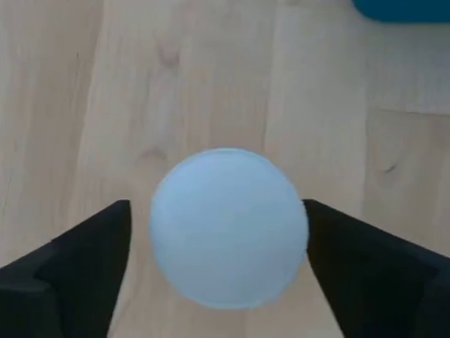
What is the depth value of the small amber bottle at x=230, y=226? [centimetres] -> 8.8 cm.
Ignore everything else; how wide is the small amber bottle at x=230, y=226? [centimetres] -> 4.2 cm.
